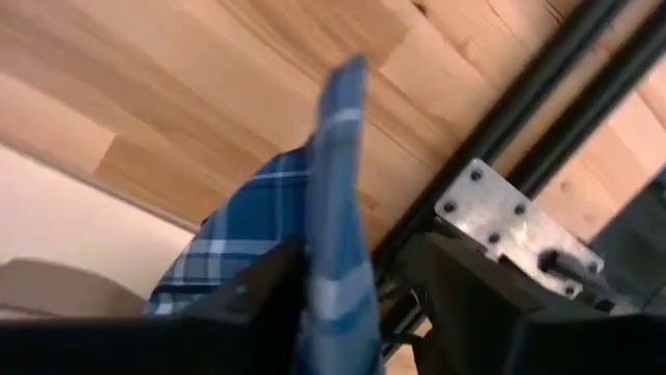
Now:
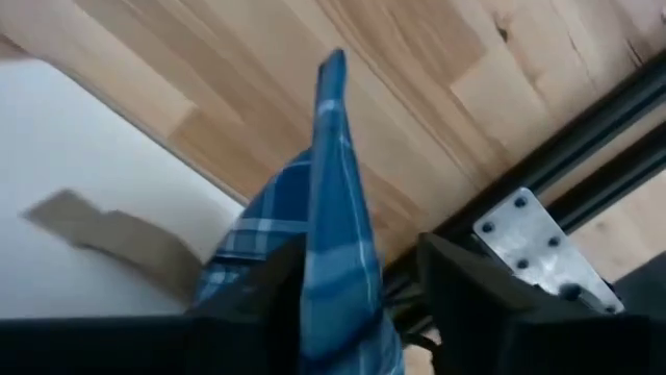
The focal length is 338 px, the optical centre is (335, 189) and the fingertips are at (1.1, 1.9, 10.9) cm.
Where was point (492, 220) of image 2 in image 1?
[452, 198]
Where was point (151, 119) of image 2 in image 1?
[71, 157]
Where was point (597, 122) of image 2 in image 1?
[534, 81]
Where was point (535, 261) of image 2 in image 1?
[506, 233]
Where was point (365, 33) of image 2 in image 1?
[282, 32]
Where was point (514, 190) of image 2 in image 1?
[467, 163]
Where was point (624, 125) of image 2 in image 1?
[564, 73]
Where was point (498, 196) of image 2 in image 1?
[453, 172]
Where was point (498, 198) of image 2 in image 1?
[453, 175]
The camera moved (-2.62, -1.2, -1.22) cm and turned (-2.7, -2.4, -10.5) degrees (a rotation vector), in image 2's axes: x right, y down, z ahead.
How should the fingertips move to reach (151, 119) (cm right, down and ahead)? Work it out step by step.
Match in image 1: (71, 157)
Lens distortion: small
Corrected for the turn = (71, 157) rotated by (2.7, 2.4, 10.5) degrees = (102, 97)
Disparity in x = 102 − 151 = -49 px
Pixels from centre = 102 − 335 = -233 px
Depth = (focal length × move right − pixels from centre × move ahead) ÷ disparity = (338 × (-2.62) − (-233) × (-1.22)) ÷ (-49) = (-885.56 − 284.26) ÷ (-49) = -1169.82 ÷ (-49) = 23.9 cm
Right of the camera = (x − centre x) × depth ÷ focal length = (151 − 335) × 23.9 ÷ 338 = -13.0 cm
Down from the camera = (y − centre y) × depth ÷ focal length = (119 − 189) × 23.9 ÷ 338 = -4.9 cm
From the fingertips = (right, down, depth) − fingertips = (-13.0, -4.9, 23.9) − (1.1, 1.9, 10.9) = (-14.1, -6.8, 13.0) cm
Between the fingers? no
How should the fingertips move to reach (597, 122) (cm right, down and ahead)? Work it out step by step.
Match in image 1: (534, 81)
Lens distortion: small, but there's too little parallax to triangulate reliably
Estimated depth ≈ 24.8 cm
Right of the camera ≈ 19.5 cm
Down from the camera ≈ -5.0 cm
From the fingertips = (right, down, depth) − fingertips = (19.5, -5.0, 24.8) − (1.1, 1.9, 10.9) = (18.4, -6.9, 13.9) cm
Between the fingers? no
